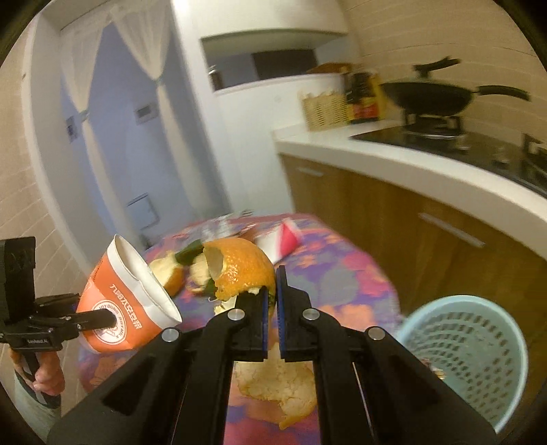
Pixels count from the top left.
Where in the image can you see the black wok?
430,92
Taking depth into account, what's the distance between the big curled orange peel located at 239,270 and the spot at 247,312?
Approx. 23 millimeters
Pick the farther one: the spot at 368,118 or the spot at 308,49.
The spot at 308,49
